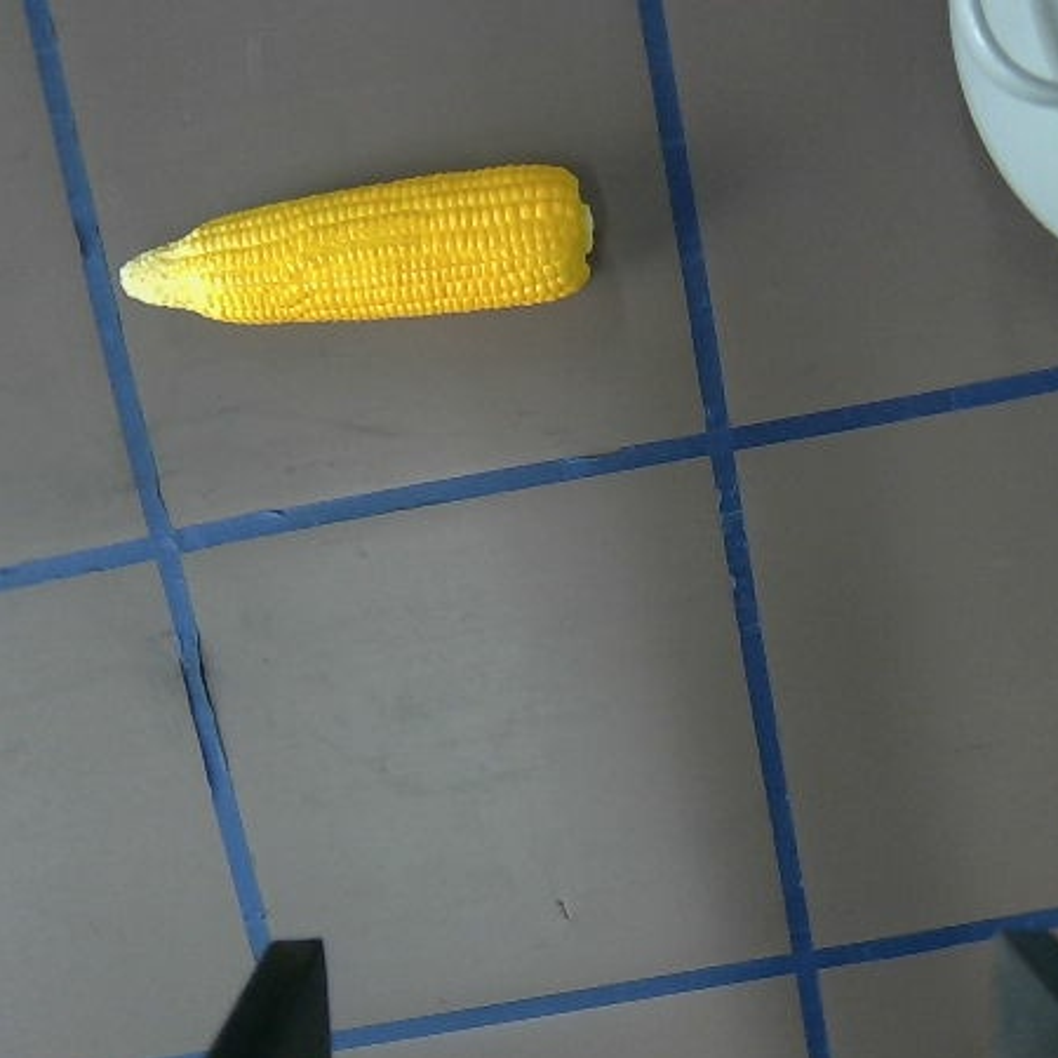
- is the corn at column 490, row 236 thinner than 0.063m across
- Yes.
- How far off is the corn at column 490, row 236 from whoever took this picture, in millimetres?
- Roughly 402mm.
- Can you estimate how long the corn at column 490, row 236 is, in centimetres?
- Roughly 18.5cm.
